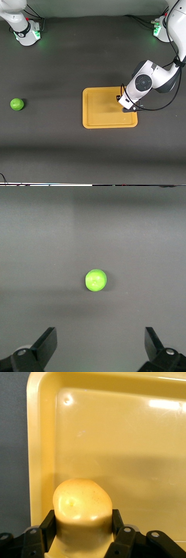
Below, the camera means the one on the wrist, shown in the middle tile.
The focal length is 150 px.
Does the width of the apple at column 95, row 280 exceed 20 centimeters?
no
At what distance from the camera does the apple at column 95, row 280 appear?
about 50.0 centimeters
